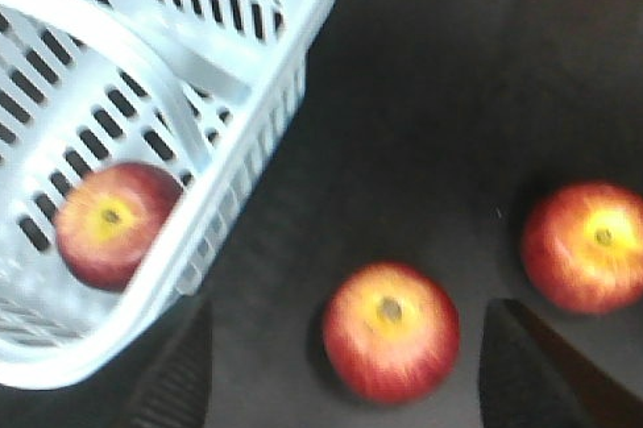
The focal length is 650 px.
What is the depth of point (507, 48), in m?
0.514
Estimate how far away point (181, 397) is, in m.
0.099
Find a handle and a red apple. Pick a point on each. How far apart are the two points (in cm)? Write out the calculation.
Handle: pixel (49, 4), depth ≈ 22.0 cm
Red apple: pixel (593, 239), depth ≈ 37.9 cm
Offset in the image plane ≈ 25.7 cm
Depth offset = 37.9 − 22.0 = 15.9 cm
Distance = √(offset in the image plane² + depth offset²) = √(25.7² + 15.9²) = 30.2 cm
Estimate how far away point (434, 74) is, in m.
0.503
